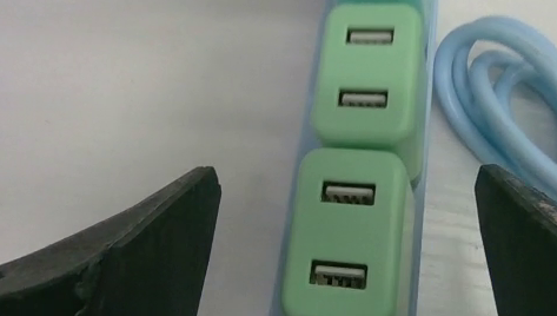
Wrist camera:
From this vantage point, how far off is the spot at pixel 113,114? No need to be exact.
23 cm
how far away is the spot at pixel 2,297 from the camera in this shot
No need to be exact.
7 cm
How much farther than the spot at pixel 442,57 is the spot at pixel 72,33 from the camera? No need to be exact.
7 cm
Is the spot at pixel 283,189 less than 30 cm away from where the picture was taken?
Yes
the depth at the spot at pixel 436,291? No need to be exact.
17 cm
